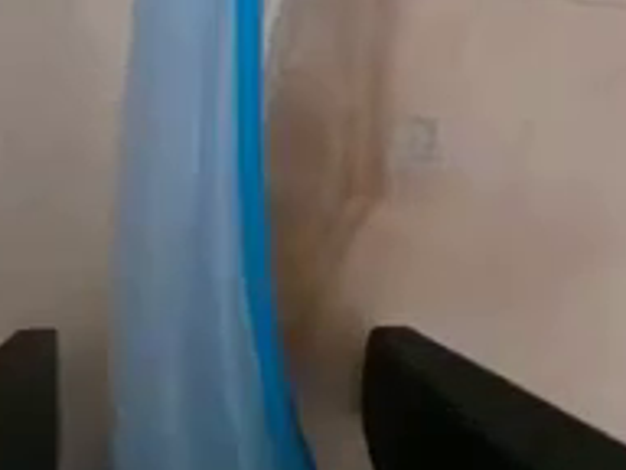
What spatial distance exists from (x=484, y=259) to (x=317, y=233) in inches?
0.70

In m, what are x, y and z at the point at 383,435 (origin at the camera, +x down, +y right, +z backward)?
(0.019, 0.006, -0.102)

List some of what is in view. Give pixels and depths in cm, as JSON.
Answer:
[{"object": "blue dish brush", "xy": [190, 252], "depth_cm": 9.5}]

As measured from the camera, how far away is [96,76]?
0.330ft

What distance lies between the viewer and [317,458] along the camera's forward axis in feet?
0.34

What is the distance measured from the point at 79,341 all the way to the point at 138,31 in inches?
1.20

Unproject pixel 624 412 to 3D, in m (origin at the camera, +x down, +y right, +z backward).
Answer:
(0.017, 0.030, -0.112)

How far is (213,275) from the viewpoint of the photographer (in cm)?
9.4

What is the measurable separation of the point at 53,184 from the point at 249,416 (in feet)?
0.10

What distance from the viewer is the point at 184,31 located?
9.7cm

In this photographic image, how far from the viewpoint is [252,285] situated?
0.10 meters

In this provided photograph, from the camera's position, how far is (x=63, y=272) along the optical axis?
102mm

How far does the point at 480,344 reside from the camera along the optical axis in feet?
0.36

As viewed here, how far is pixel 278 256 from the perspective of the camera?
0.10 meters

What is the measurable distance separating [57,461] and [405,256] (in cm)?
3.9
